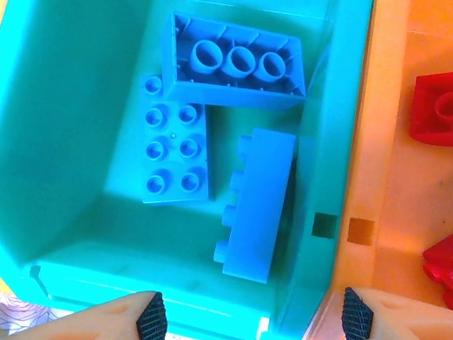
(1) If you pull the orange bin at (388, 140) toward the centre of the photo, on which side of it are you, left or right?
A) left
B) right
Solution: A
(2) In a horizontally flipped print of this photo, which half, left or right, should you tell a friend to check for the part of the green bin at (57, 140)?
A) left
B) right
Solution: B
